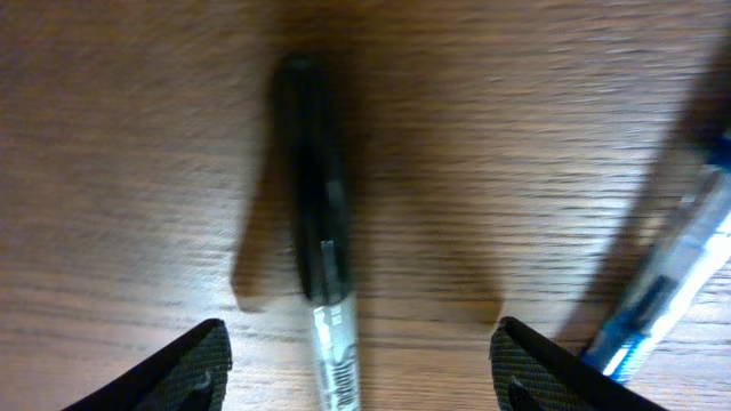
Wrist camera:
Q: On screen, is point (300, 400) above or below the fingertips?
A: Below
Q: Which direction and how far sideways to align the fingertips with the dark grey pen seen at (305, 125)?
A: 1.1 centimeters left
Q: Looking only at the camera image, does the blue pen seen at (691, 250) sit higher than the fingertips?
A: Yes
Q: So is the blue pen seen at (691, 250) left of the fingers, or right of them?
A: Right
